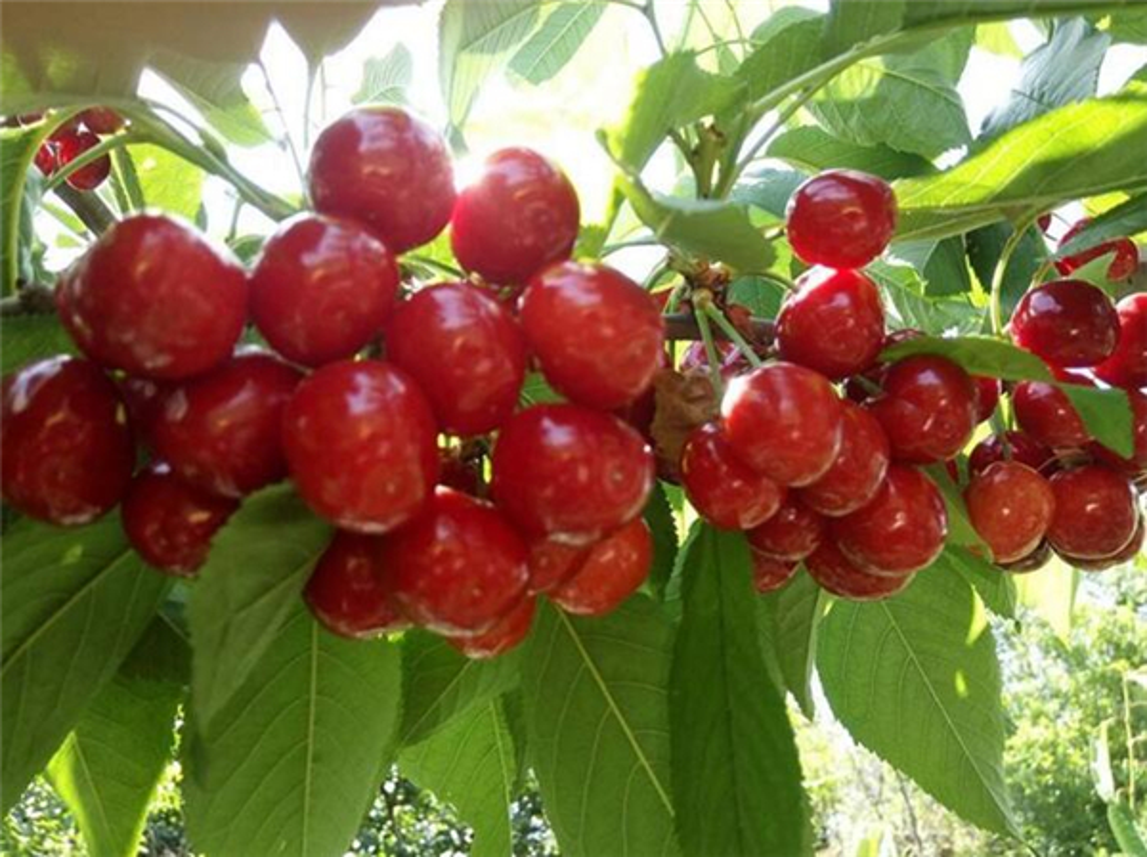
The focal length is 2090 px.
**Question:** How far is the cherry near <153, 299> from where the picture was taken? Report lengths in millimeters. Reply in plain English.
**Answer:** The estimated depth of the cherry near <153, 299> from the camera is 270 millimeters.

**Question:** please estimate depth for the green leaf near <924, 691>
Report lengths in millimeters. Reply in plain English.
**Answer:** The green leaf near <924, 691> appears at a camera distance of 414 millimeters.

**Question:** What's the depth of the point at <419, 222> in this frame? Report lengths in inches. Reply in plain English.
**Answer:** From the lens, the point at <419, 222> is about 11.7 inches away.

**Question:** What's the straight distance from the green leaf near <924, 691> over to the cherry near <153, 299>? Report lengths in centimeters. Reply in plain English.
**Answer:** The Euclidean distance from the green leaf near <924, 691> to the cherry near <153, 299> measures 20.1 centimeters.

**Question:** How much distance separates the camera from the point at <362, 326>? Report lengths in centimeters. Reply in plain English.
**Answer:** The distance between the lens and the point at <362, 326> is 27.8 centimeters.

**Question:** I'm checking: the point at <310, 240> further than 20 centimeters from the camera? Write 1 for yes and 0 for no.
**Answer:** 1

